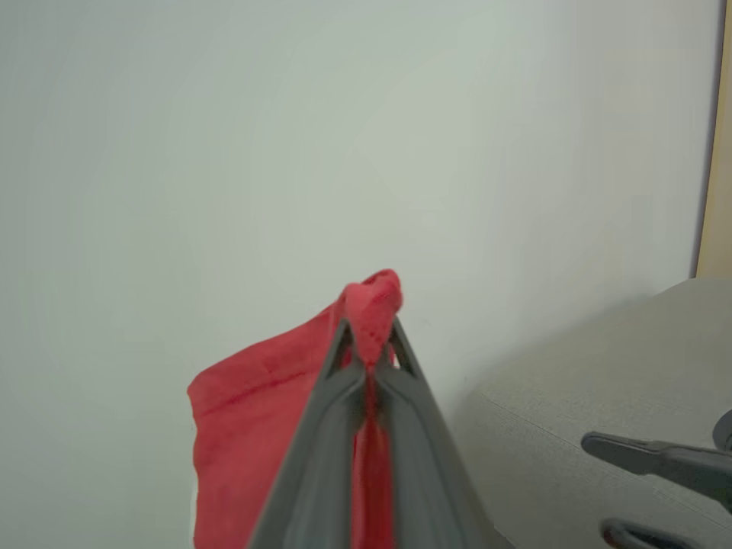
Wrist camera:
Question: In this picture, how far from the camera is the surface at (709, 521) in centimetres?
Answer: 39.2

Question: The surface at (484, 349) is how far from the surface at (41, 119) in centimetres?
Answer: 83.0

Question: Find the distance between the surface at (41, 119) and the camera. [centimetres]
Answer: 41.4

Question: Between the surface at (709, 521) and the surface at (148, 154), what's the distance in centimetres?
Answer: 80.2

